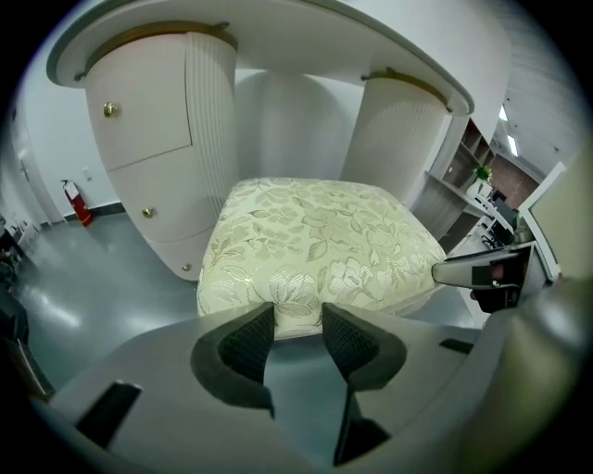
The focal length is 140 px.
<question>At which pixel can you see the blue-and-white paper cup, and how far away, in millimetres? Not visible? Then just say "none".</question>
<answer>none</answer>
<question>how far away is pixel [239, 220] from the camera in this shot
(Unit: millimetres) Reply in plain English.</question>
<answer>The camera sees pixel [239, 220] at a depth of 140 mm.</answer>
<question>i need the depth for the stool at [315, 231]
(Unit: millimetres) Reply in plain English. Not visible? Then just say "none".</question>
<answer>From the viewpoint of this photo, the stool at [315, 231] is 138 mm away.</answer>
